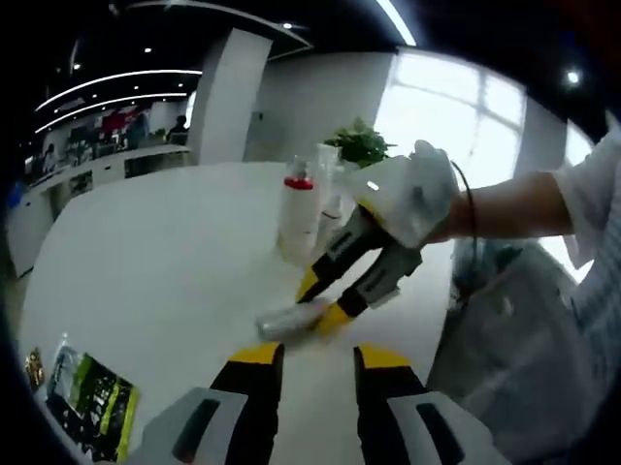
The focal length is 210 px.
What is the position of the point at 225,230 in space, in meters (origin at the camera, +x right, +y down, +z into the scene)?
(-0.188, -0.046, 0.375)

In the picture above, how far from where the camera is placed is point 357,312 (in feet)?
0.609

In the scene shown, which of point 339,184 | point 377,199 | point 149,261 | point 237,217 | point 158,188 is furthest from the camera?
point 339,184

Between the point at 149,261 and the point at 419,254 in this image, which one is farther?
the point at 149,261

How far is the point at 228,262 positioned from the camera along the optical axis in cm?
29.7

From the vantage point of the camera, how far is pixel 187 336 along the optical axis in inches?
6.81

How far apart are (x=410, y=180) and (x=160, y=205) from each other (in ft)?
1.851

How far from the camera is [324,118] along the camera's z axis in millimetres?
2325

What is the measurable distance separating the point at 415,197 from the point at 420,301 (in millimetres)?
246

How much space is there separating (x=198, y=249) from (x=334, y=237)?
237mm

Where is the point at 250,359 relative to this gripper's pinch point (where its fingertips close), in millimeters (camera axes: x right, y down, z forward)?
(-31, 1, -39)

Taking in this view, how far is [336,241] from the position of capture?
0.216 meters

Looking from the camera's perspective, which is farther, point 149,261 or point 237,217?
point 237,217

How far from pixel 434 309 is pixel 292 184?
0.301 meters

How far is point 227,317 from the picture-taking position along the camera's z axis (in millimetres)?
212

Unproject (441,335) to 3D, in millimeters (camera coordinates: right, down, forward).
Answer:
(179, 123, 250)

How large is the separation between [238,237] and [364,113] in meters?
2.438

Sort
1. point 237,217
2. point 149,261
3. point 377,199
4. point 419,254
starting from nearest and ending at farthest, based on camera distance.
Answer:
point 377,199 → point 419,254 → point 149,261 → point 237,217

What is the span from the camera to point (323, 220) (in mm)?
316

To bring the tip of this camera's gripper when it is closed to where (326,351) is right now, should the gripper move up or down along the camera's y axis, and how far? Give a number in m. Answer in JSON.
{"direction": "down", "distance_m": 0.055}

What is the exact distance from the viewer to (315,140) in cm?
251.6

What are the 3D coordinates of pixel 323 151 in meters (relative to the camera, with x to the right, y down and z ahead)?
(0.005, -0.155, 0.286)

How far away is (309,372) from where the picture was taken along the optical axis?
0.179 metres

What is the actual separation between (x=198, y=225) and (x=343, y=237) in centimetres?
31.9

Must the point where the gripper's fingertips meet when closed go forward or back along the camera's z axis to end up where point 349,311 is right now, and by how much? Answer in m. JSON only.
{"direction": "forward", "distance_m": 0.062}

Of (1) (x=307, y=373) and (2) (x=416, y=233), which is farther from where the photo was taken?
(1) (x=307, y=373)

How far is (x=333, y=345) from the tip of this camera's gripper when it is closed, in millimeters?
104
